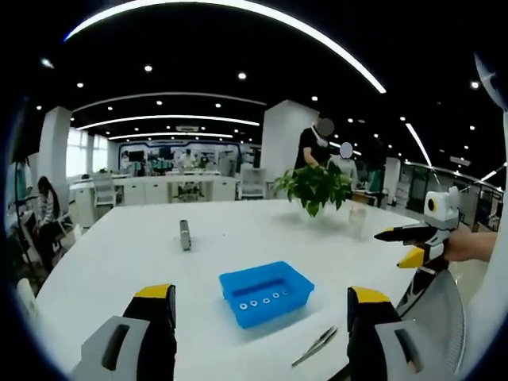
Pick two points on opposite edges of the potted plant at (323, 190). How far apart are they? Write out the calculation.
Real span ≈ 28.8 cm
Edges: (294, 170), (341, 203)
Span in pixels = √((341 - 294)² + (203 - 170)²) = 57 px
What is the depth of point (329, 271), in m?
0.441
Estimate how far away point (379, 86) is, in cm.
137.8
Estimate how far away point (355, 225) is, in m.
0.681
